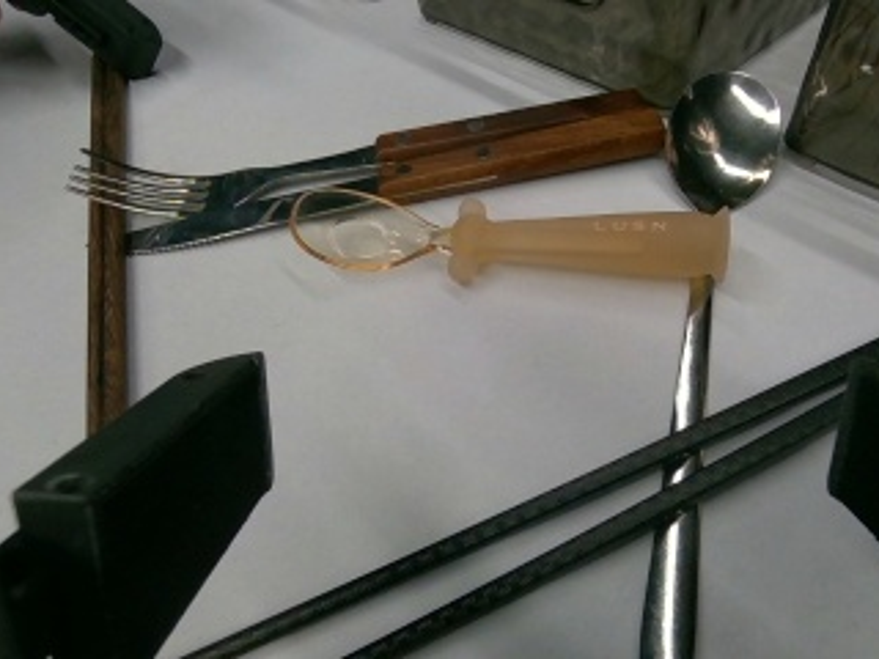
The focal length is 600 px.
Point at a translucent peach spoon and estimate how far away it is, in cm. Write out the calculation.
Position in the image: (352, 229)
Edges: (292, 231), (725, 253)
Size in the image = √((725 − 292)² + (253 − 231)²) = 434 px
True size ≈ 13.7 cm
Distance from the camera = focal length × true size / size in the image = 600 × 13.7 / 434 = 18.9 cm
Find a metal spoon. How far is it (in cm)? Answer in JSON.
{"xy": [726, 116], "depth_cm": 18.8}
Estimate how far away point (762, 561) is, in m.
0.124
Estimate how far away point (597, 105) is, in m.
0.210
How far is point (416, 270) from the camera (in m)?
0.184
